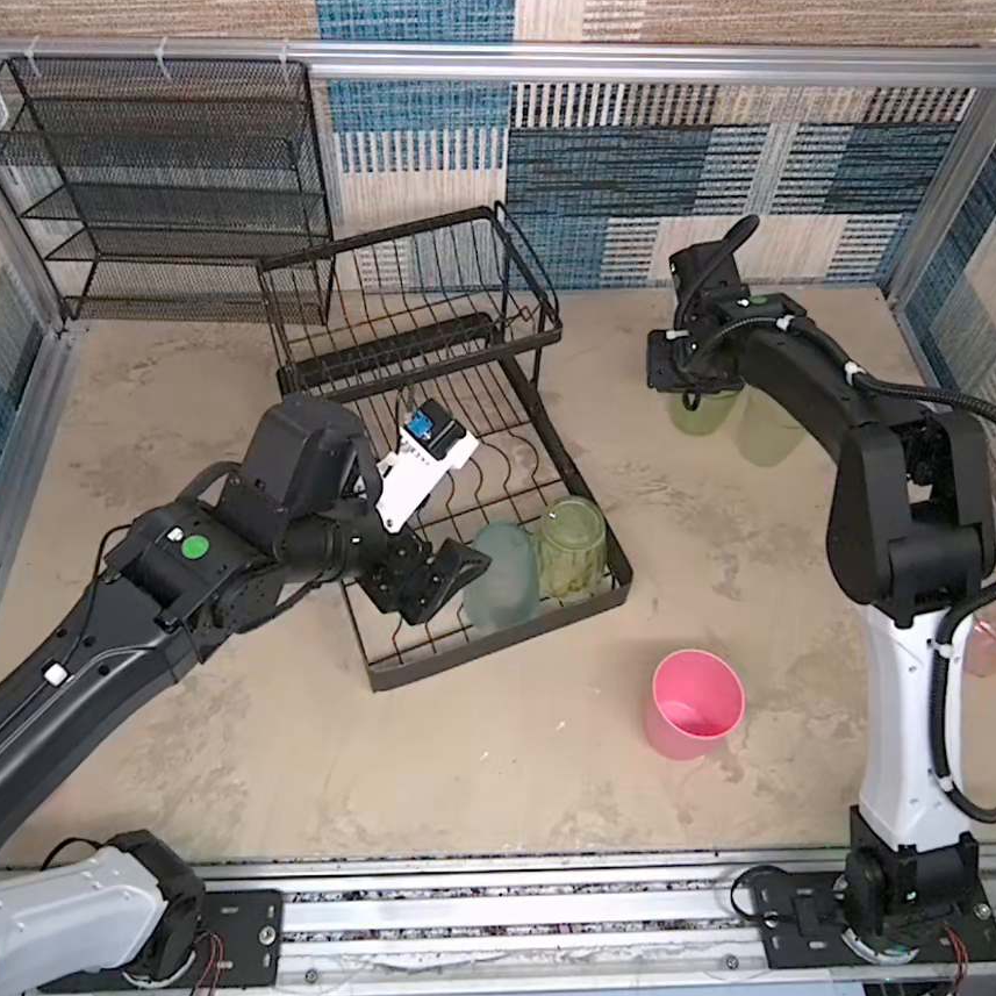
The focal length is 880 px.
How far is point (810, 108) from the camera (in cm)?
106.5
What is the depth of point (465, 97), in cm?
104.1
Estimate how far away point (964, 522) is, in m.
0.600
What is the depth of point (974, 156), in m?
1.085
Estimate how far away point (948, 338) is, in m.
1.171
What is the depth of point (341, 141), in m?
1.082
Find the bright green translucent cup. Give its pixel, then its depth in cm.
(572, 529), 89.1 cm
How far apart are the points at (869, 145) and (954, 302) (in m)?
0.241
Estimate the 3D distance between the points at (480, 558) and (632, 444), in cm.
44.7
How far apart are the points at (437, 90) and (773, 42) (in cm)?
38.3
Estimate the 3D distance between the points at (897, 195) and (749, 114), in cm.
26.1
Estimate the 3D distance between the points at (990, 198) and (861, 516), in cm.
67.7
